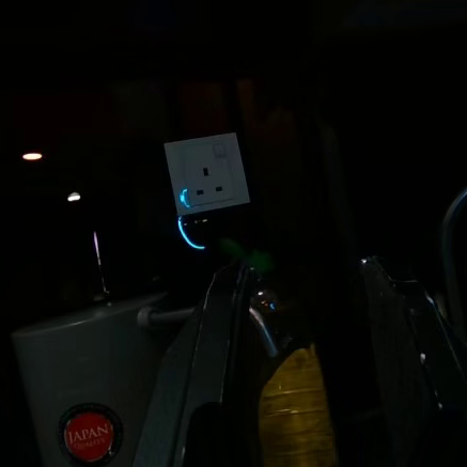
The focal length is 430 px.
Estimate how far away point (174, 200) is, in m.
0.488
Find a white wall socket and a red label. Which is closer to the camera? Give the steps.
White wall socket: pixel (205, 165), depth ≈ 49.8 cm
Red label: pixel (89, 432), depth ≈ 32.1 cm
Comparison: 32.1 < 49.8
Closer to the camera: red label
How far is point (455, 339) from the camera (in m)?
0.075
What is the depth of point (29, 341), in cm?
33.3
